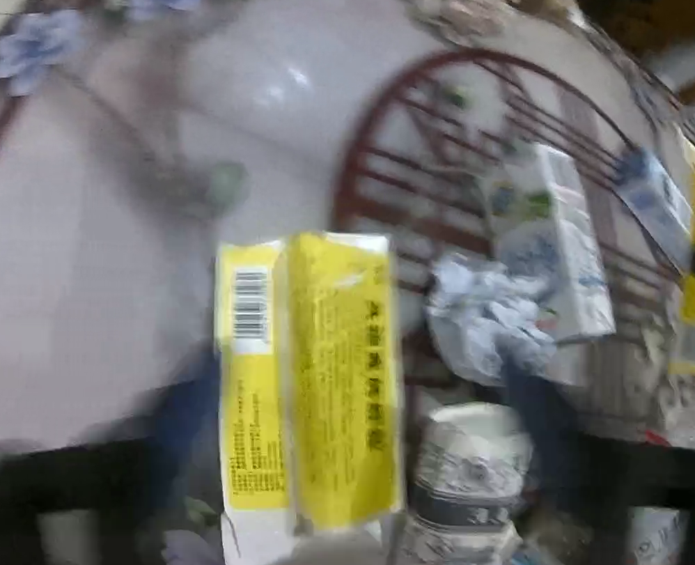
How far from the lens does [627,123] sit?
0.397 metres

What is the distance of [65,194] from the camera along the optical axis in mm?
167

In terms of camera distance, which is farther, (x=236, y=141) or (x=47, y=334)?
(x=236, y=141)

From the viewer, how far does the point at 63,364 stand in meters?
0.152

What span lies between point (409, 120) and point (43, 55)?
0.231 metres

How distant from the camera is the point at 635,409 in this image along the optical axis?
0.911ft

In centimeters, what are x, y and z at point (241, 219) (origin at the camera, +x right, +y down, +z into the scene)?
(-5.1, -3.0, 19.9)

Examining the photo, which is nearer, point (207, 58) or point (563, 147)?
point (207, 58)

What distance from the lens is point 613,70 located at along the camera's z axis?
1.411ft

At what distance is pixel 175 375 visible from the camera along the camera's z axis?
0.171 meters

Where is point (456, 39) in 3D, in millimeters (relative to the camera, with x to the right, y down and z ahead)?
(88, -195, 298)

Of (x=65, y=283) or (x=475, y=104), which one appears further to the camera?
(x=475, y=104)

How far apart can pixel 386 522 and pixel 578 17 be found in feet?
1.765

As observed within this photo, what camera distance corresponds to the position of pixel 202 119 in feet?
0.665

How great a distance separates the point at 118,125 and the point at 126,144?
0.013 m

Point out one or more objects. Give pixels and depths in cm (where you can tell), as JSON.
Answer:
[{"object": "yellow box", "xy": [312, 373]}, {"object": "paper cup", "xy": [464, 499], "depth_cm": 15.6}]

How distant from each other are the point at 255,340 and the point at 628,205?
0.359 m

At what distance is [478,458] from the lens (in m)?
0.156
